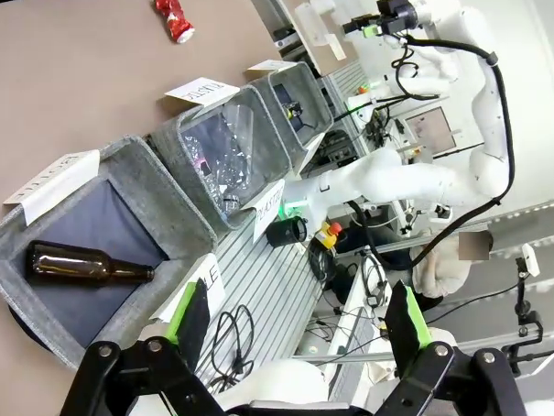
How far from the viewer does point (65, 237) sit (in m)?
0.399

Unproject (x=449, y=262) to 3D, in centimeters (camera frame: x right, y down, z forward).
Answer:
(131.9, 40.6, 227.6)

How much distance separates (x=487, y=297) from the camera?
106.33 inches

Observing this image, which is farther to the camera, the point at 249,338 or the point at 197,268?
the point at 249,338

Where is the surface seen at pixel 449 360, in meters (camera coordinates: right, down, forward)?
(0.056, 0.049, 0.089)

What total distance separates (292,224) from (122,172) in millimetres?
625

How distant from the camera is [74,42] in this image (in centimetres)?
43.5

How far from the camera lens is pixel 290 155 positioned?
82.0cm

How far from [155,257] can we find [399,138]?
259.7 cm

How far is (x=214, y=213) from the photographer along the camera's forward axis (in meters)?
0.544

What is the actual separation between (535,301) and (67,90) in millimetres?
3477

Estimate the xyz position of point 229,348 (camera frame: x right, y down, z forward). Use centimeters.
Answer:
(-12.1, 35.2, 77.4)

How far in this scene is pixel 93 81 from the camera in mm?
463

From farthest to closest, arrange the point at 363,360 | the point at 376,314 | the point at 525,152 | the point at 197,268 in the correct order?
the point at 525,152
the point at 376,314
the point at 363,360
the point at 197,268

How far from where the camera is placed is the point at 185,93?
582mm

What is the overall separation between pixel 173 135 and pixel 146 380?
0.467m

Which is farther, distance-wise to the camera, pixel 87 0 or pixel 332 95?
pixel 332 95

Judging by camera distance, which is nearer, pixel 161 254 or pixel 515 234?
pixel 161 254

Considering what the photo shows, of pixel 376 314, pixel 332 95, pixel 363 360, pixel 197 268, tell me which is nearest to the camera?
pixel 197 268

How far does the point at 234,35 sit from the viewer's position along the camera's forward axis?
0.880 meters

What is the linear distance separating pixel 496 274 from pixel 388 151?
2.810 metres

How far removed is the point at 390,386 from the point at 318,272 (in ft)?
1.705

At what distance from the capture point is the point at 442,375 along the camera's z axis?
0.083 metres
